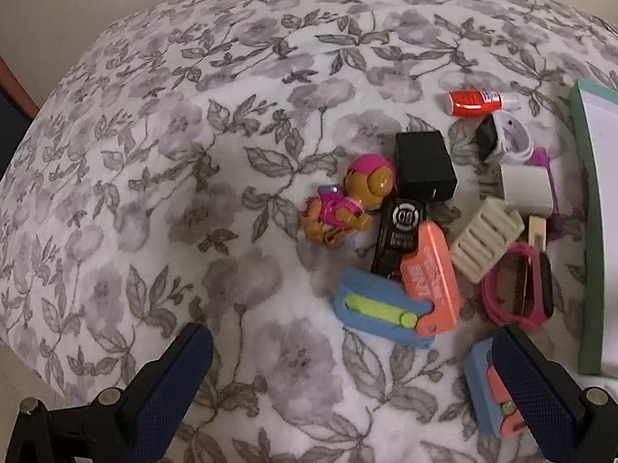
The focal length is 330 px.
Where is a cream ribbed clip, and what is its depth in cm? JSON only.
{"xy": [485, 239], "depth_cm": 19.6}
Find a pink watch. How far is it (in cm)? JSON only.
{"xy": [519, 293], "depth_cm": 21.6}
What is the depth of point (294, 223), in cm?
25.7
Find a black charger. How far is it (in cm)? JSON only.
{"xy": [425, 172], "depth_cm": 23.3}
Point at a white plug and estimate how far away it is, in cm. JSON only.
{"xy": [527, 190], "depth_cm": 22.2}
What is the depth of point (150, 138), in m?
0.316
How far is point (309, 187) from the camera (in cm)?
26.9
